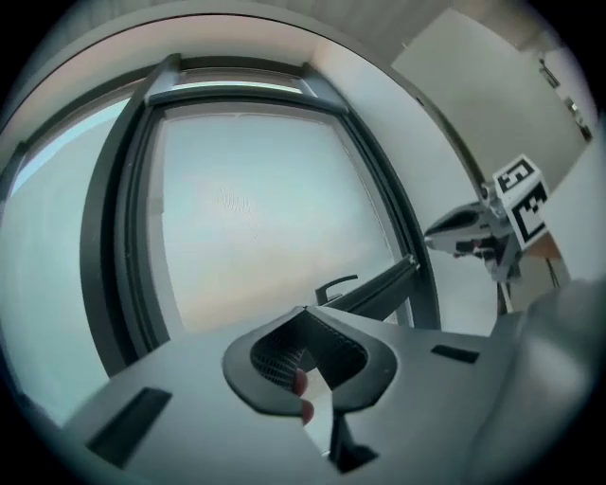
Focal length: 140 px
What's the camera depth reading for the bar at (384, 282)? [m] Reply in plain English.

Its depth is about 0.399 m.

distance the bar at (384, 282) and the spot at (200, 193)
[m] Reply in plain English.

roughly 0.586 m

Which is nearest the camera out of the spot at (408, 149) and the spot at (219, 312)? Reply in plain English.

Should be the spot at (219, 312).

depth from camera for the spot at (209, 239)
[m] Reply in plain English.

Around 0.303 m.

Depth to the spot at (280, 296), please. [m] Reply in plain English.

Estimated at 0.336 m.

